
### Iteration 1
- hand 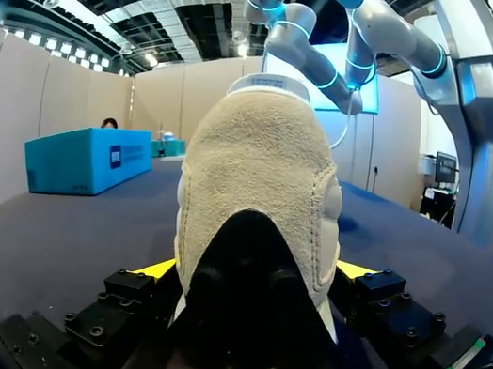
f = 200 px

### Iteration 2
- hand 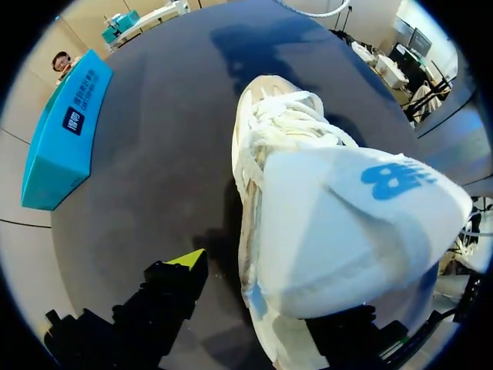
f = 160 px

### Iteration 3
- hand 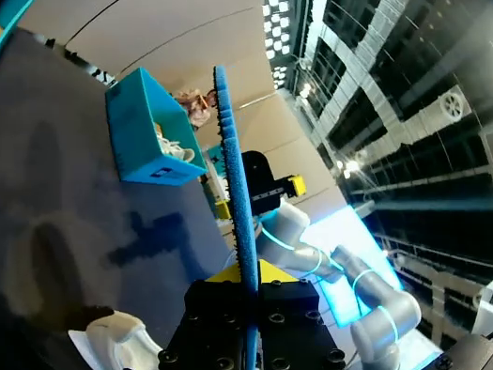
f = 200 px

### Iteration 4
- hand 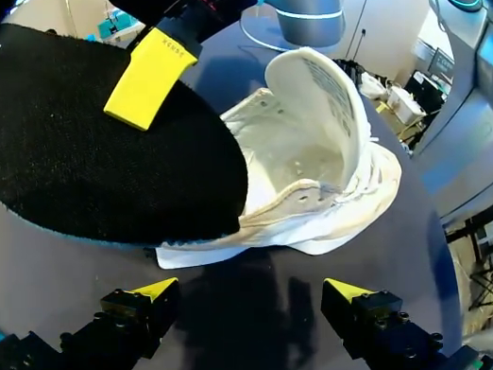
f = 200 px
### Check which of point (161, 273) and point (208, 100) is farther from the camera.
Comparing point (208, 100) and point (161, 273), the more distant object is point (208, 100).

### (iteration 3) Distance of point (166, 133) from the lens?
The distance between the lens and point (166, 133) is 80 cm.

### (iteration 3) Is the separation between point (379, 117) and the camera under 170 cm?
no

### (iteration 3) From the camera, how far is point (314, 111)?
The z-distance from the camera to point (314, 111) is 681 cm.

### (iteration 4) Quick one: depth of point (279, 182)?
The distance from the camera to point (279, 182) comes out to 19 cm.

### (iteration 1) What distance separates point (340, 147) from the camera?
In camera coordinates, point (340, 147) has a depth of 203 cm.

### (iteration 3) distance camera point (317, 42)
Point (317, 42) is at a depth of 451 cm.

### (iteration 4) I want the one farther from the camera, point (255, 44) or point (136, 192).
Comparing point (136, 192) and point (255, 44), the more distant object is point (255, 44).

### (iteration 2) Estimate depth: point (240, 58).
In camera coordinates, point (240, 58) has a depth of 22 cm.

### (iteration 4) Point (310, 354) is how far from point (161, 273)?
The estimated distance from point (310, 354) to point (161, 273) is 17 cm.

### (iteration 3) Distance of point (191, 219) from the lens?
The distance between the lens and point (191, 219) is 77 cm.

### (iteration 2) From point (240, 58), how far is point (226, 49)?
The distance separating point (240, 58) and point (226, 49) is roughly 5 cm.

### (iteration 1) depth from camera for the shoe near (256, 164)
Seen from the camera, the shoe near (256, 164) lies at a depth of 7 cm.

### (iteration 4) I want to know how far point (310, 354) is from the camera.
From the lens, point (310, 354) is about 13 cm away.

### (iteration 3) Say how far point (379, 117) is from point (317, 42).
The straight-line distance between point (379, 117) and point (317, 42) is 285 cm.

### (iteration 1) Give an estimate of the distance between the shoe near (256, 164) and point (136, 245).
The shoe near (256, 164) and point (136, 245) sit about 18 cm from each other.

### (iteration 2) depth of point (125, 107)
The distance from the camera to point (125, 107) is 23 cm.

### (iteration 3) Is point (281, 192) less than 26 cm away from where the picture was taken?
no

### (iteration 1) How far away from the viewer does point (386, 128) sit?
Seen from the camera, point (386, 128) lies at a depth of 197 cm.

